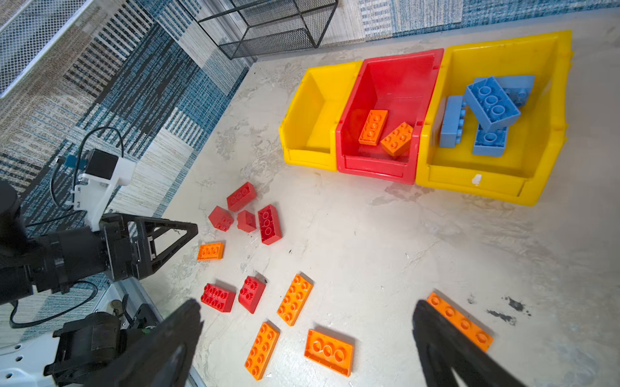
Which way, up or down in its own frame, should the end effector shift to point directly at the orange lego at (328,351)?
down
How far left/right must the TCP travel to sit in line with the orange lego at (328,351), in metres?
right by 0.031 metres
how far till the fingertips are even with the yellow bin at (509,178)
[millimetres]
approximately 155 millimetres
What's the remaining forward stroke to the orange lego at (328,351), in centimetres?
approximately 10.6 centimetres
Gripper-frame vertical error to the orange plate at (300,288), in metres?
down by 0.193 metres
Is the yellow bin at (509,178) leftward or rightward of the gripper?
right
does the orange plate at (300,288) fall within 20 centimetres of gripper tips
nope
